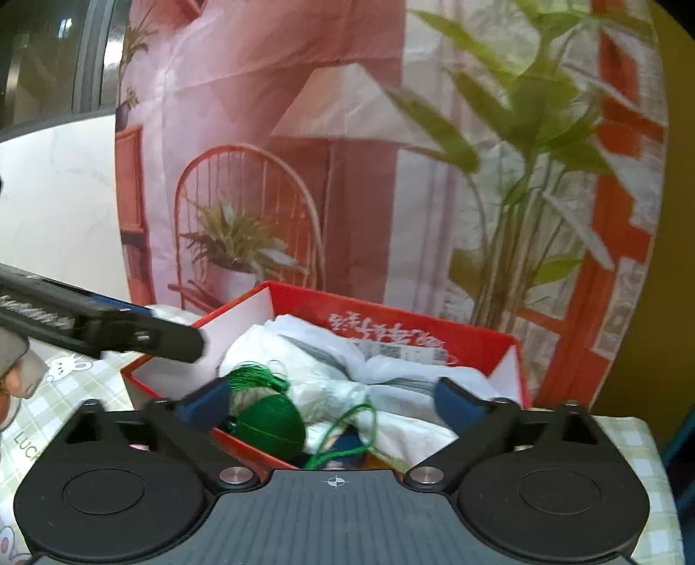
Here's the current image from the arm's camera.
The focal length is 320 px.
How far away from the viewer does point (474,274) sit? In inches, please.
18.1 inches
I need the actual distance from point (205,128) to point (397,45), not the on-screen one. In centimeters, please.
42.4 centimeters
